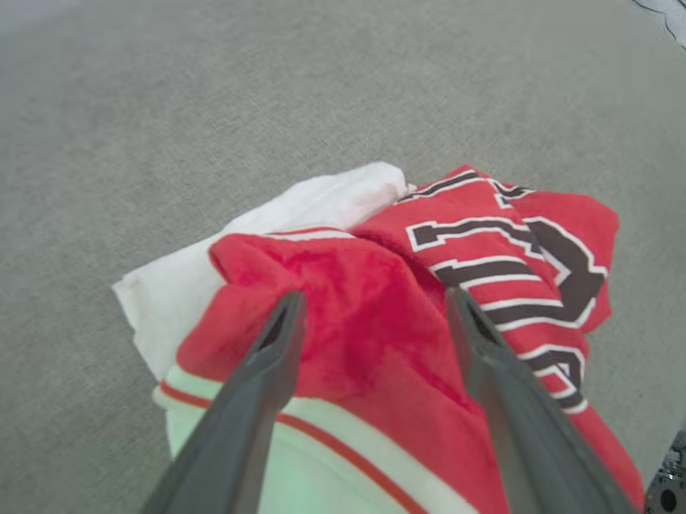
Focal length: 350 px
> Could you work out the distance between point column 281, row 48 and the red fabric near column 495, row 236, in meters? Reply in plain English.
distance from point column 281, row 48 to the red fabric near column 495, row 236 is roughly 0.199 m
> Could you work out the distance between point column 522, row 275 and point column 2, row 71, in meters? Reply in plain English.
distance from point column 522, row 275 to point column 2, row 71 is roughly 0.303 m
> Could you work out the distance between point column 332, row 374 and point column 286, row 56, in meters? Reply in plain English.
distance from point column 332, row 374 to point column 286, row 56 is roughly 0.210 m
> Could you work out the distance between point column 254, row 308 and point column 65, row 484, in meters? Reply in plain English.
distance from point column 254, row 308 to point column 65, row 484 is roughly 0.112 m
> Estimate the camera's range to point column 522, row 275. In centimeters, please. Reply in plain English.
The depth of point column 522, row 275 is 11.8 cm.
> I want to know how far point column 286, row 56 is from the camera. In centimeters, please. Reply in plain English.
Along the camera's viewing axis, point column 286, row 56 is 23.4 cm out.
